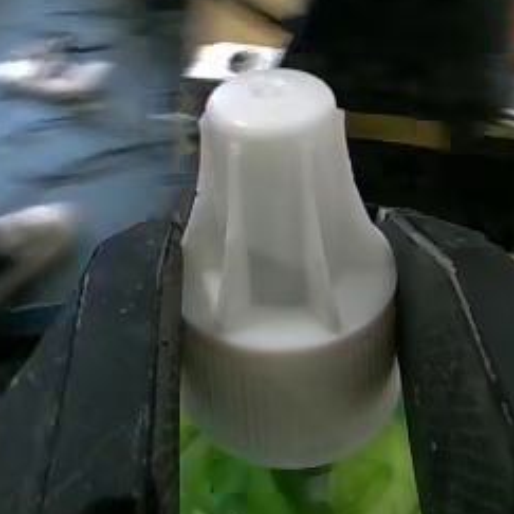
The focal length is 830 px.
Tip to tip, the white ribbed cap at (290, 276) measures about 0.04 m.
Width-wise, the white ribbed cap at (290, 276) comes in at 0.02 m.
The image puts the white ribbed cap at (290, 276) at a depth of 0.08 m.
